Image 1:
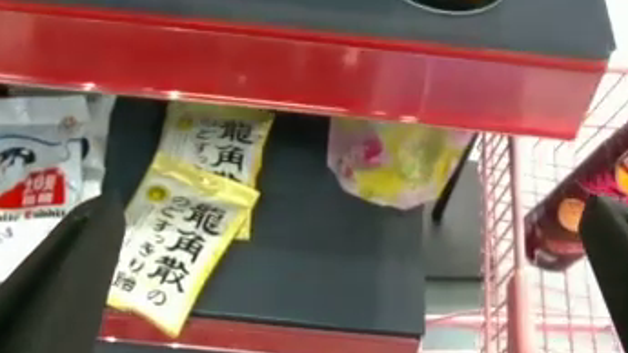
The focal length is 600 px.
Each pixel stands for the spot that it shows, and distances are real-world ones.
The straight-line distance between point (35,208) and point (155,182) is thirteen centimetres.
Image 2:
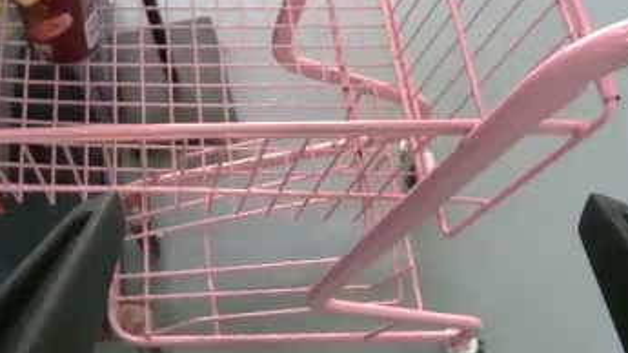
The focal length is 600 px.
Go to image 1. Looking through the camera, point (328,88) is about twenty-nine centimetres away.
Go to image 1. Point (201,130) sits seventy-four centimetres from the camera.
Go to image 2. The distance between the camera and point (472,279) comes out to one hundred fourteen centimetres.
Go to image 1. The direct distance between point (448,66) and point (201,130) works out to fifty centimetres.
